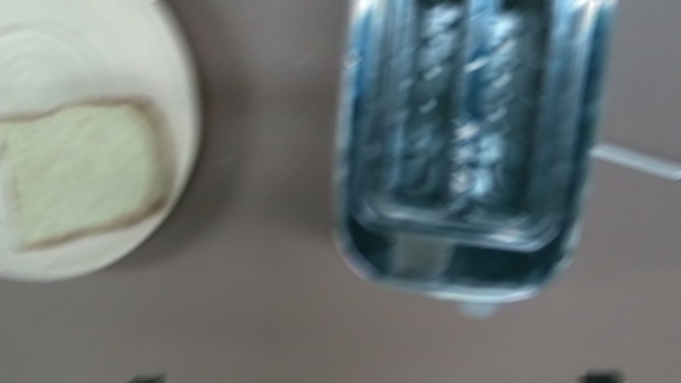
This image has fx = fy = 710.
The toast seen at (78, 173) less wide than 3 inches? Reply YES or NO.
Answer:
NO.
